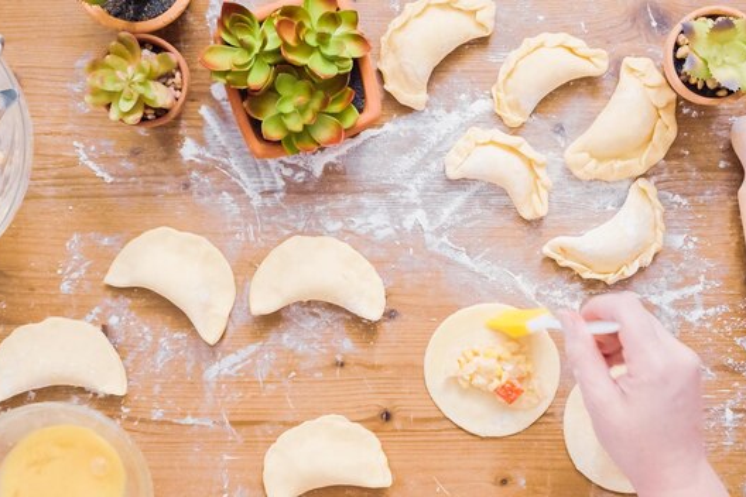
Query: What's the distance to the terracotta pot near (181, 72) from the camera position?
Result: Approximately 1.10 meters.
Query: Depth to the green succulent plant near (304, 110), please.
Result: Roughly 1.04 meters.
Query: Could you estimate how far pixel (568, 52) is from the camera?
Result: Approximately 1.12 meters.
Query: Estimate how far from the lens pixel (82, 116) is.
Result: Somewhere near 1.13 meters.
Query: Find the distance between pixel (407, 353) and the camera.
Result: That's 1.13 meters.
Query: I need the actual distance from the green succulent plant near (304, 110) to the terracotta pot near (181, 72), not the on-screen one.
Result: roughly 0.13 meters
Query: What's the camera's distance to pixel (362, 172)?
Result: That's 1.13 meters.
